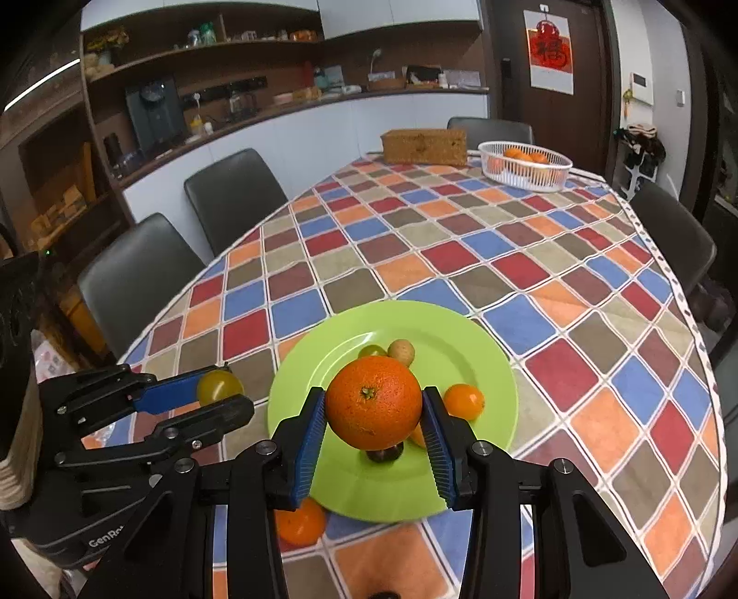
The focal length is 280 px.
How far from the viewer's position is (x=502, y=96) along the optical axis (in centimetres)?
146.2

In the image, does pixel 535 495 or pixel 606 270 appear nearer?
pixel 535 495

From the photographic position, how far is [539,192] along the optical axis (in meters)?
0.561

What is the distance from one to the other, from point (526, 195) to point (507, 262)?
309 millimetres

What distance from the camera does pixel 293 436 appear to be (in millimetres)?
87

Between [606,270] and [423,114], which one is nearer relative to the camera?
[606,270]

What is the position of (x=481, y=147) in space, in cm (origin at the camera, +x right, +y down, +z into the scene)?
(29.2, -45.9, 63.0)

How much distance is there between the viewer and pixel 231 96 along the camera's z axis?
108.6 cm

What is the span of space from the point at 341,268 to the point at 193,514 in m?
0.385

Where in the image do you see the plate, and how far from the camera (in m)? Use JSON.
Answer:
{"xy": [485, 346], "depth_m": 0.258}

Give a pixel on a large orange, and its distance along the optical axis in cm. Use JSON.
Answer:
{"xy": [374, 402], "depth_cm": 10.4}

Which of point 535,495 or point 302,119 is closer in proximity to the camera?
point 535,495

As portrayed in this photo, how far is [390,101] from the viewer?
146.7 cm

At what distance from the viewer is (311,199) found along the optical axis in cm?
65.9

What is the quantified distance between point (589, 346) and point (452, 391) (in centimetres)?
18.7

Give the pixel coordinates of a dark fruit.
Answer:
(383, 595)

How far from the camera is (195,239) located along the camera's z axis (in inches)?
35.01

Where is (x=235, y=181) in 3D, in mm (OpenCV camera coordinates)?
(-530, -524, 912)

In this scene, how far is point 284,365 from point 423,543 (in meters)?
0.208

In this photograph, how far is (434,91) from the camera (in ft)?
4.355
